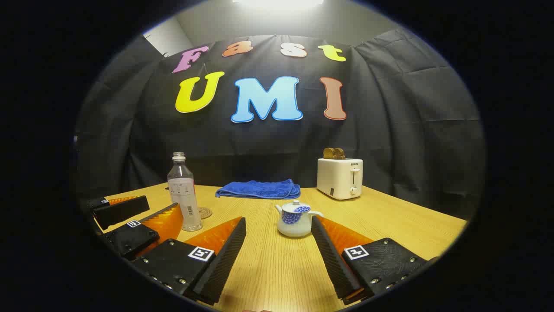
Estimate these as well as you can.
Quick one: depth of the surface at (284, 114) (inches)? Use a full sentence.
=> Along the camera's viewing axis, the surface at (284, 114) is 25.4 in out.
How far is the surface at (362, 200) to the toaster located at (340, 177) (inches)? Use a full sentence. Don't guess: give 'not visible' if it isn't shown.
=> The surface at (362, 200) and the toaster located at (340, 177) sit about 5.4 in from each other.
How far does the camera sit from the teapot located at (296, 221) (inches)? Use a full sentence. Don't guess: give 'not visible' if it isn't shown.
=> The camera depth at the teapot located at (296, 221) is 9.2 in.
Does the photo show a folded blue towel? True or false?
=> True.
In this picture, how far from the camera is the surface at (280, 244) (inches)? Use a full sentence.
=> The distance between the lens and the surface at (280, 244) is 8.6 in.
